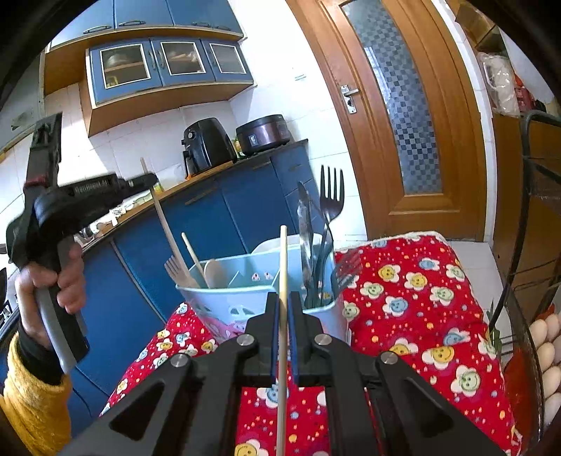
Who's farther from the camera here, point (290, 184) or the red flowered tablecloth at (414, 298)? point (290, 184)
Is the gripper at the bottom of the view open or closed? The gripper looks closed, with its two dark jaws close together around a thin wooden stick.
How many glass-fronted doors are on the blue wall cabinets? Three
Less than 20 in between the lens and the light blue utensil box at (242, 298)? Return a boolean. true
Pick the nearer of point (282, 111) and point (459, 319). point (459, 319)
how much deeper in the frame is point (221, 248) than point (381, 284)
No need to be exact. around 21 in
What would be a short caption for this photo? Utensils on a kitchen table
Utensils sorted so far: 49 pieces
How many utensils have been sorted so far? So far, 49 pieces have been sorted.
